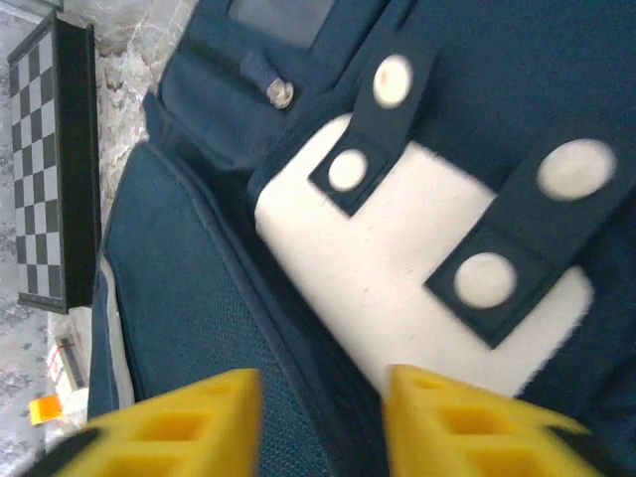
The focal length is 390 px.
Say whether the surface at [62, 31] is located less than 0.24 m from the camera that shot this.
No
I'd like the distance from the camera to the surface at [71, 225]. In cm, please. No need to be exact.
46 cm
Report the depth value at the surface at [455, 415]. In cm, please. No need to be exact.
7 cm
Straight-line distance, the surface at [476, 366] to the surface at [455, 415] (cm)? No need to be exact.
3 cm
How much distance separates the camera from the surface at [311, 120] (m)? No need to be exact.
0.15 m
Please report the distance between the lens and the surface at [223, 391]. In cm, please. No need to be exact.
8 cm
